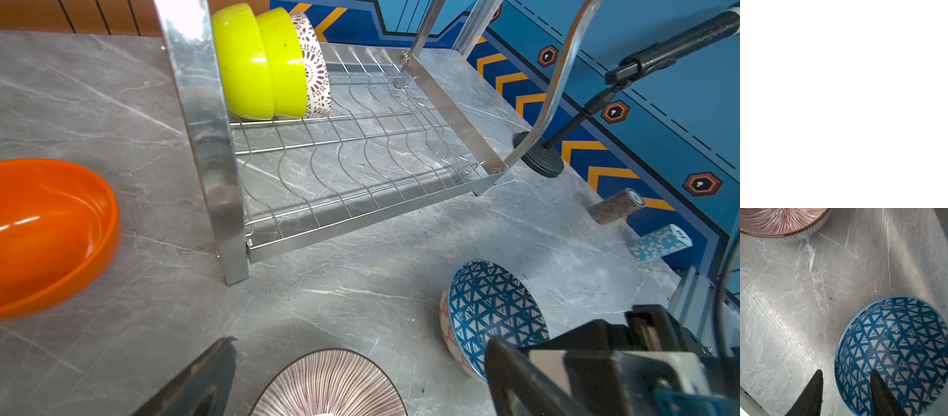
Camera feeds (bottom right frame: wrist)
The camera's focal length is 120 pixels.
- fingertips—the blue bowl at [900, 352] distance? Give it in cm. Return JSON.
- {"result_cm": 8.5}
